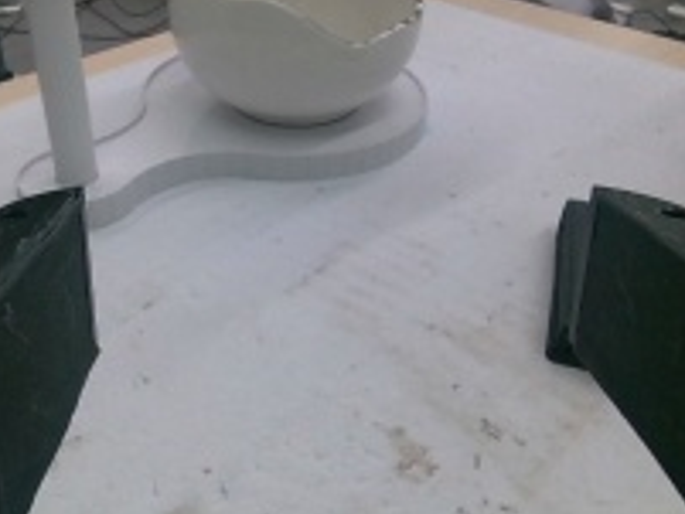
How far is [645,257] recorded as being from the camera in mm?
96

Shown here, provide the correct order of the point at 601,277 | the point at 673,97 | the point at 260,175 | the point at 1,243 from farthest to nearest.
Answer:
the point at 673,97 → the point at 260,175 → the point at 601,277 → the point at 1,243

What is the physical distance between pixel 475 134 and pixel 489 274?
13.4 centimetres

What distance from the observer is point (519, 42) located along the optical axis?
561mm

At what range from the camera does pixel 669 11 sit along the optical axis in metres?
2.65

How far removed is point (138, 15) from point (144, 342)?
2386 mm

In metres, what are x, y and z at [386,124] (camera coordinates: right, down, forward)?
(0.023, -0.073, 0.409)

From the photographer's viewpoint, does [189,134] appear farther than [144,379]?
Yes

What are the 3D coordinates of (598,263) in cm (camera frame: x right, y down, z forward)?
(3.6, 0.1, 10.9)

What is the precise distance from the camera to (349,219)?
354 millimetres

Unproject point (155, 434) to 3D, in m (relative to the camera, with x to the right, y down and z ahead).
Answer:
(-0.062, 0.059, 0.242)

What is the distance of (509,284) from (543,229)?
0.162 feet

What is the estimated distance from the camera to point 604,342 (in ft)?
0.34

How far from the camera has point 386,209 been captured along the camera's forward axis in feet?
1.19

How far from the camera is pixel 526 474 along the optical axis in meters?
0.24

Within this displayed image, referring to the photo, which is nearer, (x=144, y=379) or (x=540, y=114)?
(x=144, y=379)

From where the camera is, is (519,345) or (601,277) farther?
(519,345)

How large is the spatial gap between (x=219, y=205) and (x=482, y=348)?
0.14 metres

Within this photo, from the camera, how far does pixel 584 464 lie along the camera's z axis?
249 millimetres

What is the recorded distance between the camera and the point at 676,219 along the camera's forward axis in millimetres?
100

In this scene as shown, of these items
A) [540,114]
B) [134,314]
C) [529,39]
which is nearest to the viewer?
[134,314]

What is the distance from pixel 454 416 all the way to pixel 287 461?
0.06 m

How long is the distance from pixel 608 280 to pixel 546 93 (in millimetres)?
411
